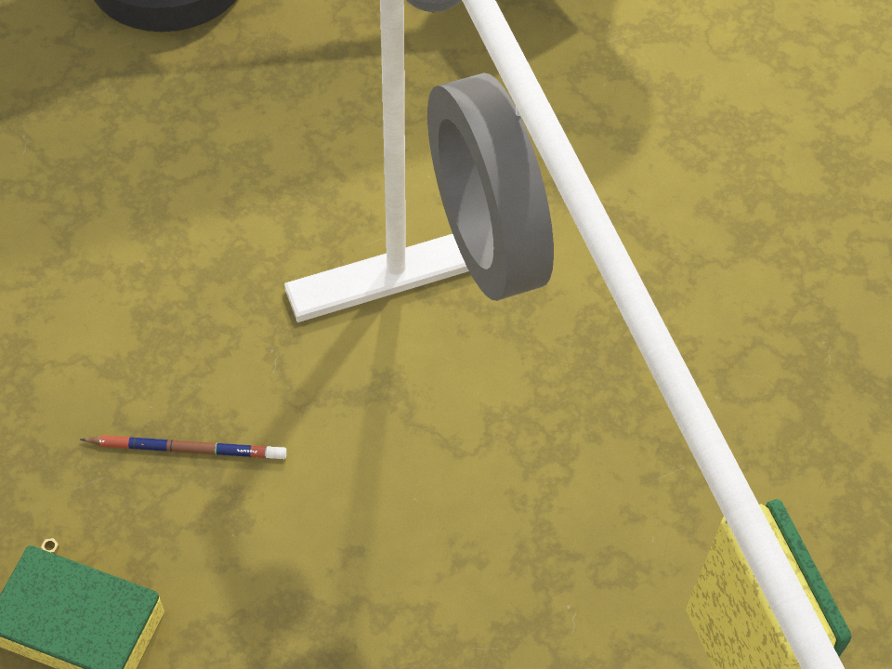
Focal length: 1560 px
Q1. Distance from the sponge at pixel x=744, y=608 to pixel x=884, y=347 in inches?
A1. A straight line from pixel x=884, y=347 to the sponge at pixel x=744, y=608 would be 21.3in long.

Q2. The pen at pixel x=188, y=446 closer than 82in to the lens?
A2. yep

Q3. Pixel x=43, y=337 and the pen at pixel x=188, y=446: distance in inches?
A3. The distance of pixel x=43, y=337 from the pen at pixel x=188, y=446 is about 5.6in.

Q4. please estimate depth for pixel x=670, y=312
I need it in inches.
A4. Pixel x=670, y=312 appears at a camera distance of 44.4in.

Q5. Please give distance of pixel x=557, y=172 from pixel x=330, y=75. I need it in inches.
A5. The distance from pixel x=557, y=172 to pixel x=330, y=75 is 23.5in.

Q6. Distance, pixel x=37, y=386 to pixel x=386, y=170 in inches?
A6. Going straight from pixel x=37, y=386 to pixel x=386, y=170 covers 11.4in.

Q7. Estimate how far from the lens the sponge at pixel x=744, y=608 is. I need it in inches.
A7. Along the camera's viewing axis, the sponge at pixel x=744, y=608 is 24.3in out.

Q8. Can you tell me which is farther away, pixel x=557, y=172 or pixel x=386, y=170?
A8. Out of pixel x=557, y=172 and pixel x=386, y=170, the one further from the camera is pixel x=386, y=170.

